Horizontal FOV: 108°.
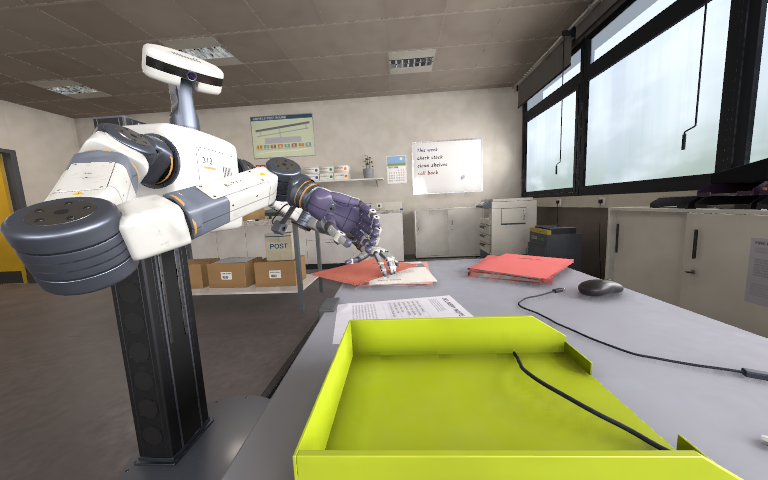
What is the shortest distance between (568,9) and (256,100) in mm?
4409

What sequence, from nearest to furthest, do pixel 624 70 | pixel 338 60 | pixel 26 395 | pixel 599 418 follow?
pixel 599 418 < pixel 26 395 < pixel 624 70 < pixel 338 60

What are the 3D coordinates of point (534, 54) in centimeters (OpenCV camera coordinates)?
(194.0, -239.1, 362.7)

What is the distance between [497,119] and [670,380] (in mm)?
5100

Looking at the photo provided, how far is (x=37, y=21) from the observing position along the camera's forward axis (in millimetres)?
2609

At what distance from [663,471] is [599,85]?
3813mm

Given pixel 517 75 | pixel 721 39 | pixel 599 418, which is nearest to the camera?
pixel 599 418

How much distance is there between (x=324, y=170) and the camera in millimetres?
4728

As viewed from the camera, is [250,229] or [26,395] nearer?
[26,395]

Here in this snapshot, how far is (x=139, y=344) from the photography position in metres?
0.800

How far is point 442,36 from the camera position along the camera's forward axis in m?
3.139

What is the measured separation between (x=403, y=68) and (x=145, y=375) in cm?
416.3

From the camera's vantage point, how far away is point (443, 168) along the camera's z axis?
4.858m

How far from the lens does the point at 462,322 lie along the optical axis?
449 mm

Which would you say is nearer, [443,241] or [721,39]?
[721,39]

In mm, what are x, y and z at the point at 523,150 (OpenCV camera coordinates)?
(2316, -1486, 4672)

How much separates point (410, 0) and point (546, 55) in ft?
7.050

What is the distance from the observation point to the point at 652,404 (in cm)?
33.3

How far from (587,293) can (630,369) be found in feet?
1.063

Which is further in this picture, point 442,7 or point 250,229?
point 250,229

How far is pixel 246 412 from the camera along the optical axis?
1042mm

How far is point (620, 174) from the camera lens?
8.769 feet

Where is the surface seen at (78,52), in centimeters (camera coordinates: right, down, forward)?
(-339.2, -208.2, 312.4)
